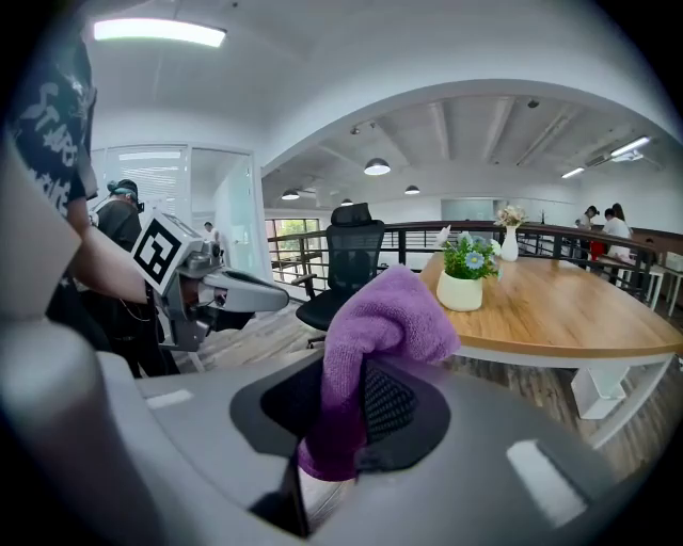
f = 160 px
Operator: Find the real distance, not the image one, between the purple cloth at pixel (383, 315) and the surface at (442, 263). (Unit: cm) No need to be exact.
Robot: approx 83 cm
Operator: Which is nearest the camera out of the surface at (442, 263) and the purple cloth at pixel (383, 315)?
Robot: It's the purple cloth at pixel (383, 315).
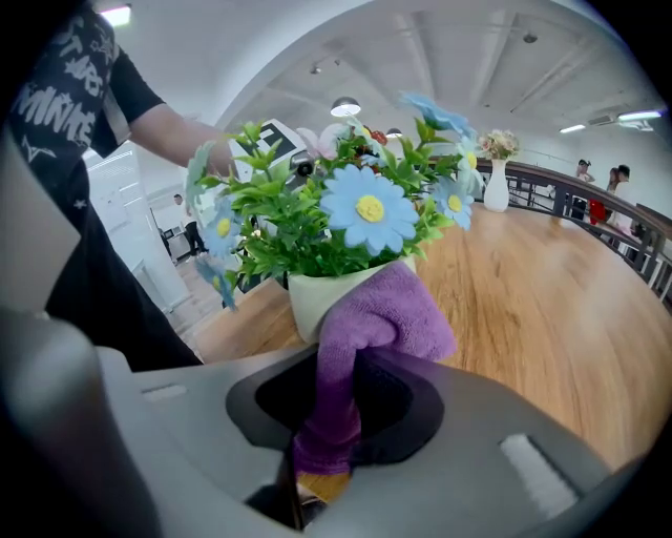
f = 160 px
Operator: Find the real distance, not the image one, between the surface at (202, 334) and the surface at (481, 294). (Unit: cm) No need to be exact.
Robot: approx 36 cm
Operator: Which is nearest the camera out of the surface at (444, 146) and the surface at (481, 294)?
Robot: It's the surface at (481, 294).
